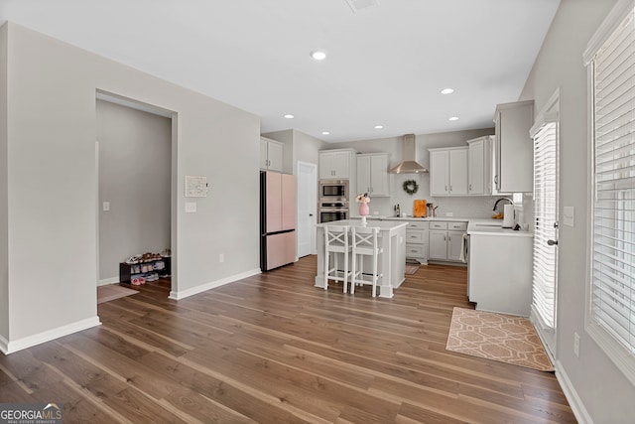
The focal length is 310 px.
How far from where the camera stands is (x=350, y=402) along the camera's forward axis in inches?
73.9

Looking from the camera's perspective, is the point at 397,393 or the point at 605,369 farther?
the point at 397,393

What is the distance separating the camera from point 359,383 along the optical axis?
2068mm

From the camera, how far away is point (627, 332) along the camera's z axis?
1.27m

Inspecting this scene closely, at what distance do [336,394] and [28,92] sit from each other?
11.0 ft

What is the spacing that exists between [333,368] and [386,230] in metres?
2.18

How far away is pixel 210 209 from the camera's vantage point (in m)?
4.26

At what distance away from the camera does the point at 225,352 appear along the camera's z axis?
99.0 inches

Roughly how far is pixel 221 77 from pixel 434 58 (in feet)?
7.69

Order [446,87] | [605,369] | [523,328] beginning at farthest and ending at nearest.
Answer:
[446,87] → [523,328] → [605,369]

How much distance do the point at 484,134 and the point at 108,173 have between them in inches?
260

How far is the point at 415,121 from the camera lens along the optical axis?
5.58 m

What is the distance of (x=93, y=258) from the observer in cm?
303

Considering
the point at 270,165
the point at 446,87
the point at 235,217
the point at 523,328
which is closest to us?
the point at 523,328

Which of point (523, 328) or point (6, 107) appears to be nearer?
point (6, 107)

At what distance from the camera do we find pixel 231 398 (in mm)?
1923

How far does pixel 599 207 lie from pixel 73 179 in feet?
12.7

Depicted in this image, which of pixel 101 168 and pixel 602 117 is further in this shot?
pixel 101 168

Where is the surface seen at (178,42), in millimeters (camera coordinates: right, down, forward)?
(-1271, -1547, 2824)

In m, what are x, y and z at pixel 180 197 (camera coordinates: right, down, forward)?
(-1.71, -0.18, 3.85)

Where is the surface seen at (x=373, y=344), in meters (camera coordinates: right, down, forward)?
(0.48, 1.13, 2.65)

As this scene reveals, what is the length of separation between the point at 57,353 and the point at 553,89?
175 inches

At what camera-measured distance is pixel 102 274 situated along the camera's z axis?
445 cm
